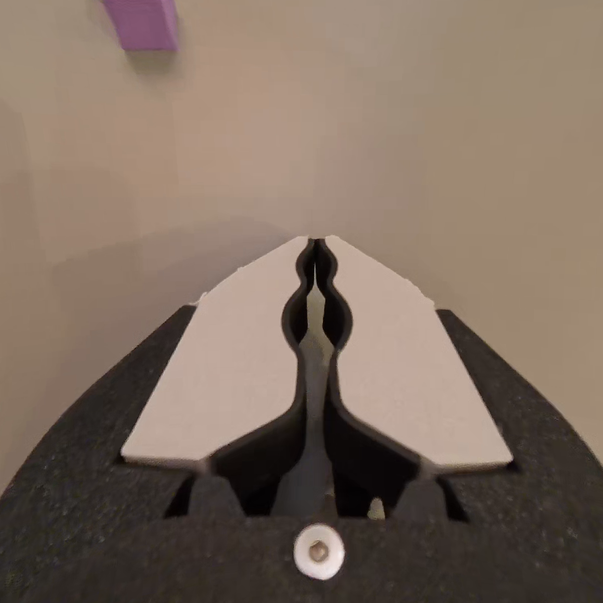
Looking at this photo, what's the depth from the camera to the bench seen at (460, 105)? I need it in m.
0.191 meters
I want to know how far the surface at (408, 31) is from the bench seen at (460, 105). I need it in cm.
5.1 centimeters
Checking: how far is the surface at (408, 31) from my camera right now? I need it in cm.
20.1 centimeters
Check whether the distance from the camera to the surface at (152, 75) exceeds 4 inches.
yes
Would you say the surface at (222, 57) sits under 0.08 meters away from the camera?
no
